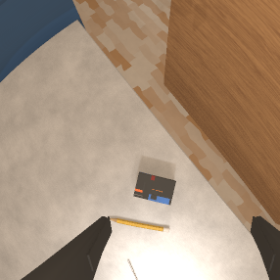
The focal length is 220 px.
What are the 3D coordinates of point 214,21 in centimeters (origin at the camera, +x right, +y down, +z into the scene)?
(18.5, -31.5, 49.3)

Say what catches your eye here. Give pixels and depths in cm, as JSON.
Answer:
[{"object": "pencil", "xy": [140, 224], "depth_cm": 36.3}, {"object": "box", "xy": [155, 188], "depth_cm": 33.8}]

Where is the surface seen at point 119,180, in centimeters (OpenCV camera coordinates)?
(-3.6, 7.1, 38.5)

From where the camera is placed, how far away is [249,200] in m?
1.163

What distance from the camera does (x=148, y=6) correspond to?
4.620 ft

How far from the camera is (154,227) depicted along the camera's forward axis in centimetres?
36.0

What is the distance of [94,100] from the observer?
410 millimetres

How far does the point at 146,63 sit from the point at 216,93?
0.684m

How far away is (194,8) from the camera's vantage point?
20.78 inches

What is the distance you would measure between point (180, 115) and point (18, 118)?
3.252 feet

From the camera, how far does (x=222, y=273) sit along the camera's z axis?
0.343m

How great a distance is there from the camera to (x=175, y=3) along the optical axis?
0.587 metres

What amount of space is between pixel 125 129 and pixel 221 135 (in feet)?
2.473

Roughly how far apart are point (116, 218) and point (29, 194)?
0.183m

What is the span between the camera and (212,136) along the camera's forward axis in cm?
114.9
